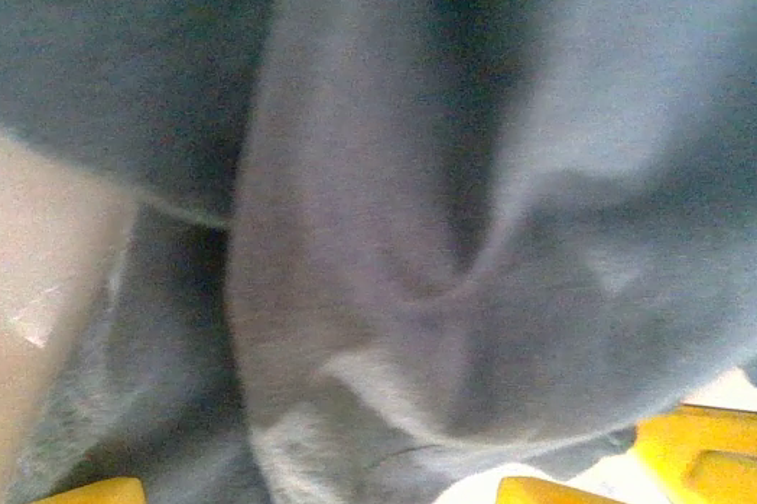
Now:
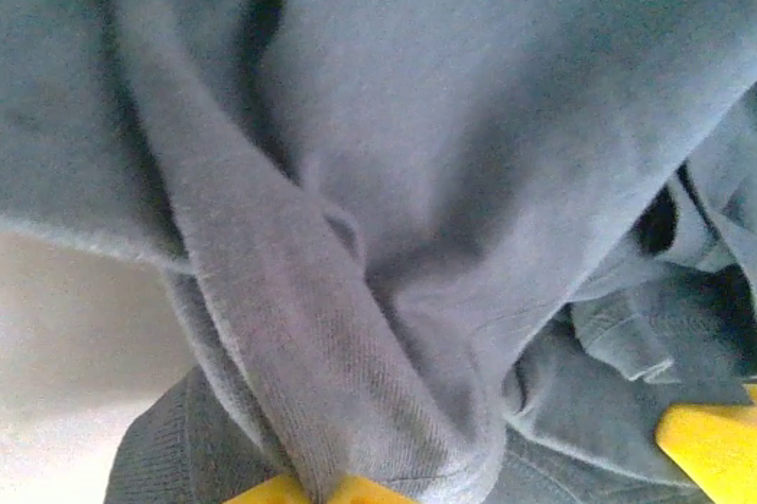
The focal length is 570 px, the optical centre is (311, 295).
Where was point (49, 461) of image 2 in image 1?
out of view
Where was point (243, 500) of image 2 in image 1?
on the gripper
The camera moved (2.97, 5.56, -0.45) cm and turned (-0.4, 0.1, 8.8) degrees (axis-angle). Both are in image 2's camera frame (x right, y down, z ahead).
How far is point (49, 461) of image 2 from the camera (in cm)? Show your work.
In image 1: out of view, so can't triangulate
Estimated depth ≈ 13.4 cm
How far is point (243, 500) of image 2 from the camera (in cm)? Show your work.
In image 1: it moves with the camera, so can't triangulate
Estimated depth ≈ 8.1 cm
